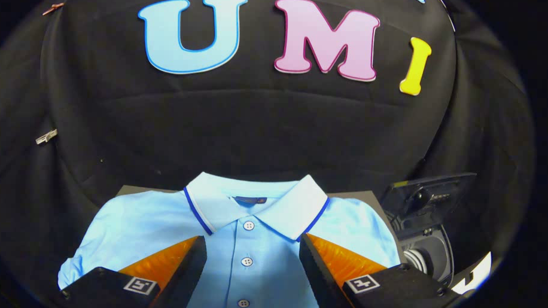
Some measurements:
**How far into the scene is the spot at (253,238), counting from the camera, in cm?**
Measured from the camera, the spot at (253,238) is 15.9 centimetres away.

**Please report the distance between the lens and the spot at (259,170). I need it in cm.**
Relative to the camera, the spot at (259,170) sits at a depth of 76.7 centimetres.

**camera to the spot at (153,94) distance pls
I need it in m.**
In this image, the depth of the spot at (153,94) is roughly 0.509 metres.

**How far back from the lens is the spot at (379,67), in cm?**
Along the camera's viewing axis, the spot at (379,67) is 56.8 centimetres out.

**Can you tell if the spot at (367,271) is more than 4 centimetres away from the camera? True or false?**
true

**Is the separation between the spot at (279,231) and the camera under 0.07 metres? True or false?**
false

